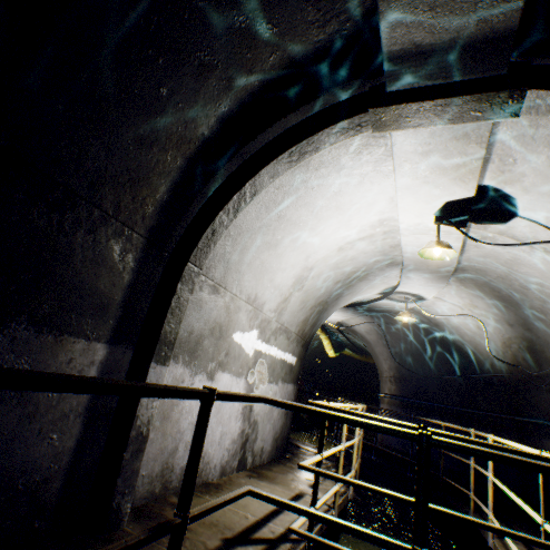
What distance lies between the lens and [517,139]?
3.39m

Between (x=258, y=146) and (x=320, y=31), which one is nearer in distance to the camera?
(x=320, y=31)

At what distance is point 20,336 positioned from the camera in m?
2.11

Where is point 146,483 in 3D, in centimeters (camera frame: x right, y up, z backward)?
(-123, -198, -337)

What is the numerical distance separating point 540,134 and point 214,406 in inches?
170

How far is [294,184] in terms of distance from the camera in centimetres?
397

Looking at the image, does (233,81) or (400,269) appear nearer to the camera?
(233,81)

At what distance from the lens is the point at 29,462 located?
7.39 ft

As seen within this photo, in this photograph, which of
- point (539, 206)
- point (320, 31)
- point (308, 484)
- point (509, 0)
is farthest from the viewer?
point (308, 484)

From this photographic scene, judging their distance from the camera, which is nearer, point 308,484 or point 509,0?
point 509,0

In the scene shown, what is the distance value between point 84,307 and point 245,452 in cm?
388

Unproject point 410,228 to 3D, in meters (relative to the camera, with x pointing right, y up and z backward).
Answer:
(1.90, 0.67, -5.25)

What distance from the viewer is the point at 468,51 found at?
8.38ft

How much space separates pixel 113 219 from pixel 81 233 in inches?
10.6

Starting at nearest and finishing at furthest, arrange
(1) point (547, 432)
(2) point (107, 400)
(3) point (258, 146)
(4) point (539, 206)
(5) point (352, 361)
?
1. (2) point (107, 400)
2. (3) point (258, 146)
3. (4) point (539, 206)
4. (1) point (547, 432)
5. (5) point (352, 361)

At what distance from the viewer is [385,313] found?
10.7 meters

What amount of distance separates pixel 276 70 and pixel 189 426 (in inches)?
143

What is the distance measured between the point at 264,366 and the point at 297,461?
2419 mm

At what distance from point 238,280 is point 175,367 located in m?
1.34

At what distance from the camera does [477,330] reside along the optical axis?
838 cm

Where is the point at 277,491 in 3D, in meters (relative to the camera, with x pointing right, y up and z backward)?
(0.01, -2.80, -4.76)

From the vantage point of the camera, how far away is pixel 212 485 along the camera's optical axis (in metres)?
4.34

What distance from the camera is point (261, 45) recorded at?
2501 millimetres
